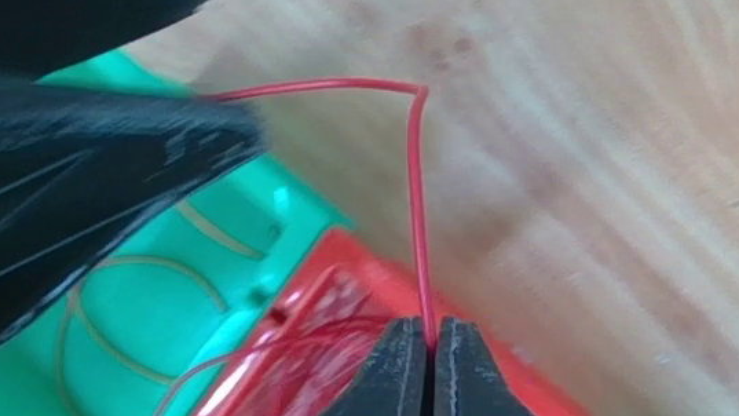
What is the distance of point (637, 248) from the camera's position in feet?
1.106

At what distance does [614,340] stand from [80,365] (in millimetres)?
232

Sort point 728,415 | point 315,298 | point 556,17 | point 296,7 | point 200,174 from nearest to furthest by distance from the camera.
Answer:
point 200,174 < point 315,298 < point 728,415 < point 556,17 < point 296,7

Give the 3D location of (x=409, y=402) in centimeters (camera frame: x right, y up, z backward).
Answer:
(0.5, -2.2, -10.1)

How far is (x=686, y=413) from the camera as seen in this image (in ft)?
1.084

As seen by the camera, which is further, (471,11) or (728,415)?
(471,11)

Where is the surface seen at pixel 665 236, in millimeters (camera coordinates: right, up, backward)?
(114, -11, -335)

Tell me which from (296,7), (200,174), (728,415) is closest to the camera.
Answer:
(200,174)

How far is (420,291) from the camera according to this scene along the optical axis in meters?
0.287

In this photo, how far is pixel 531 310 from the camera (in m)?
0.348

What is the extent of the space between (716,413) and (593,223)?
0.086 metres

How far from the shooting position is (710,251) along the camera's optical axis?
33.0cm

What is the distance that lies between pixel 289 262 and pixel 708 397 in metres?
0.168

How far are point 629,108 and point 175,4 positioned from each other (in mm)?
189

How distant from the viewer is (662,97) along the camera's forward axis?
1.103ft

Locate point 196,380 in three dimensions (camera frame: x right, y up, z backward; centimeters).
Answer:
(-5.7, -5.8, -29.8)

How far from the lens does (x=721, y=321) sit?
1.076 feet

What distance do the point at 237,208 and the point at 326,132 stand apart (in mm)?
69

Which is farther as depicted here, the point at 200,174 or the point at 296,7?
the point at 296,7

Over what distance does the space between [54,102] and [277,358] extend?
0.482 ft

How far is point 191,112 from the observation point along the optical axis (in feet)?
0.598

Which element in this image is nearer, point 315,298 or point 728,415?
point 315,298

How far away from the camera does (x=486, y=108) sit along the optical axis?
0.355m
